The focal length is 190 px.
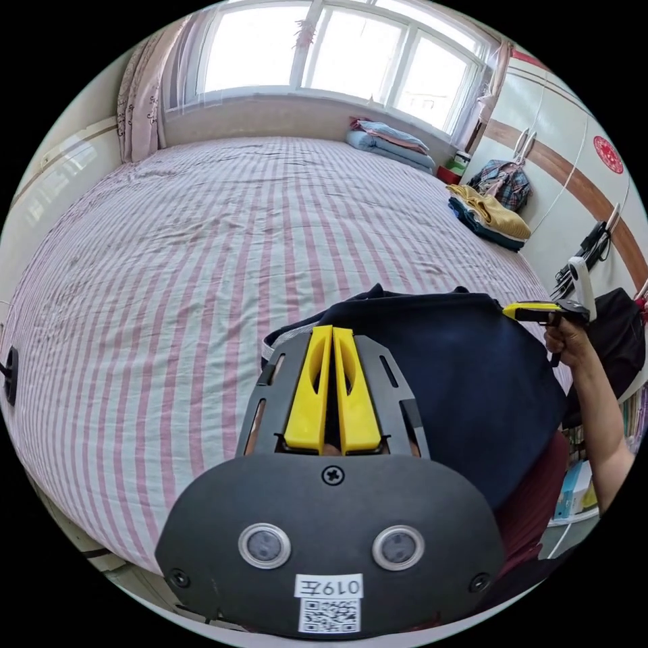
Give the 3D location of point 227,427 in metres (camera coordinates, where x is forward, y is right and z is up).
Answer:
(0.180, -0.113, -0.112)

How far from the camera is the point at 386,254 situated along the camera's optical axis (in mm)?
374

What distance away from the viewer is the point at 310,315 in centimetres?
27.3

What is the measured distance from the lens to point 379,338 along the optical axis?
0.817ft

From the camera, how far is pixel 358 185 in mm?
592

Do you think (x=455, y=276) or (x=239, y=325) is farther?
(x=455, y=276)

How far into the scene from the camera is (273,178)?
20.98 inches

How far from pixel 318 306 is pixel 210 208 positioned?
42.4 cm

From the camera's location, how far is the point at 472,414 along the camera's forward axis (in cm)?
21.2

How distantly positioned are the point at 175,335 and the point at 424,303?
0.392 metres

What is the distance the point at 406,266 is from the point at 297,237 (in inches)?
9.18

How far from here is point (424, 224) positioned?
0.532 metres

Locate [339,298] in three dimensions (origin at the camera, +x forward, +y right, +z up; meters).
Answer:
(0.294, 0.020, 0.048)

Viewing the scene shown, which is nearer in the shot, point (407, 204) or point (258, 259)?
point (258, 259)

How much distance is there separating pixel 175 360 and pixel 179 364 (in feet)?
0.034

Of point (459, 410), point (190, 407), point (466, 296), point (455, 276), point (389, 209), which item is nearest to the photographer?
point (190, 407)

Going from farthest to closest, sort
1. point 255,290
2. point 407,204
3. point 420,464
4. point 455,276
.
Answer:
point 407,204, point 455,276, point 255,290, point 420,464

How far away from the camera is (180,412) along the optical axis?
173mm

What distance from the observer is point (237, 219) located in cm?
37.8

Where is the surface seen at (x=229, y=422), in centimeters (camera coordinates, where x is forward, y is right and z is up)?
(18.3, -11.0, -10.7)

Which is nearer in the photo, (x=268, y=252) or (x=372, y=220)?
(x=268, y=252)

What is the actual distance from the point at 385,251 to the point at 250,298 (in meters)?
0.293

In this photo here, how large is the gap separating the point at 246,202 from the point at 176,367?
0.459m
